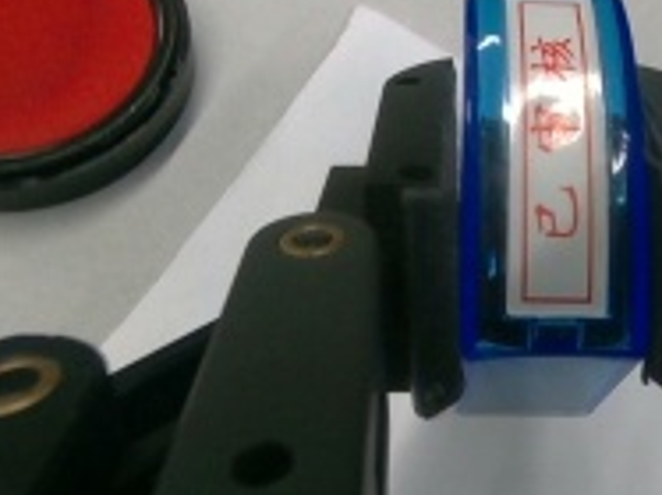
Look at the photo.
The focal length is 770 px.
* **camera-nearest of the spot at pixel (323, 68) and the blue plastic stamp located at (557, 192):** The blue plastic stamp located at (557, 192).
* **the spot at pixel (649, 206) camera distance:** 9 cm.
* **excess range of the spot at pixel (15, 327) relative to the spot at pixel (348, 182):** 6 cm.
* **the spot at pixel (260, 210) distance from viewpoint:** 17 cm.
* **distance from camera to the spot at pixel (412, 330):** 9 cm.
